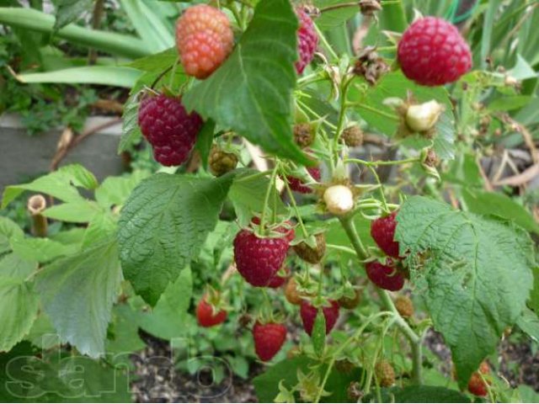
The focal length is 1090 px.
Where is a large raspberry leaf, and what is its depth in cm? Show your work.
Position in the image: (466, 275)
Edges: (432, 199), (494, 348)
Apparent span = sqrt((494 - 432)**2 + (348 - 199)**2) = 161 px
Physical span ~ 5.2 cm
Depth = focal length * physical span / apparent span = 1090 * 5.2 / 161 = 35.2 cm
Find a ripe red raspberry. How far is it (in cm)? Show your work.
Position in the image: (203, 39)
Edges: (200, 78), (205, 4)
Apparent span = sqrt((205 - 200)**2 + (78 - 4)**2) = 74 px
Physical span ~ 2.2 cm
Depth = focal length * physical span / apparent span = 1090 * 2.2 / 74 = 32.4 cm
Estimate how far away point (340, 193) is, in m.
0.355
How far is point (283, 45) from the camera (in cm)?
30.7
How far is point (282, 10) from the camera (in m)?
0.309
